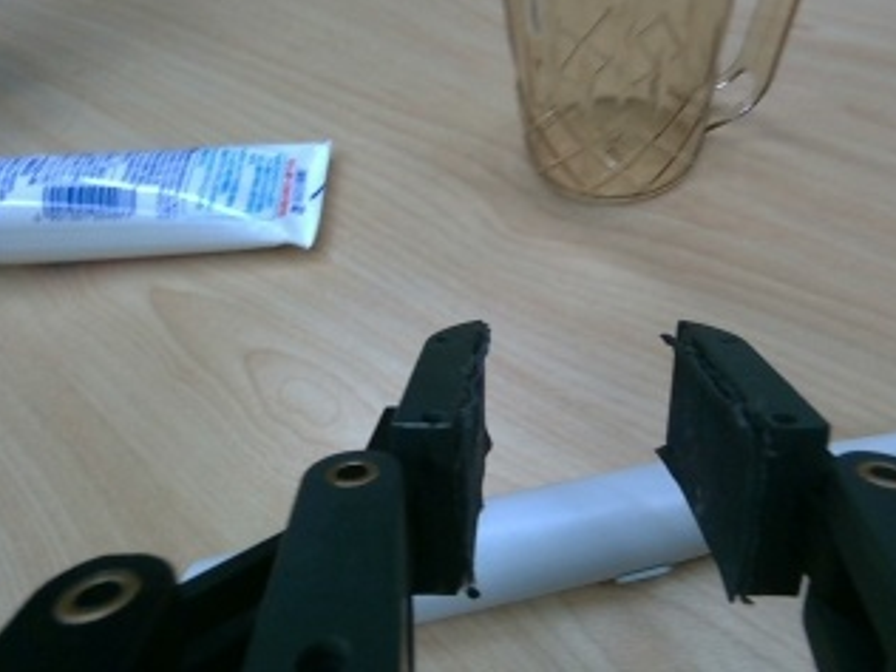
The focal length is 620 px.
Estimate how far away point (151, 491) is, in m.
0.180
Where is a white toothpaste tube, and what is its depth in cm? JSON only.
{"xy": [157, 202], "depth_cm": 22.2}
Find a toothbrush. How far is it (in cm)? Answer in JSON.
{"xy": [599, 528], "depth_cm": 14.6}
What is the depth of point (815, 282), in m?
0.202
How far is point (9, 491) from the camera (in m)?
0.184
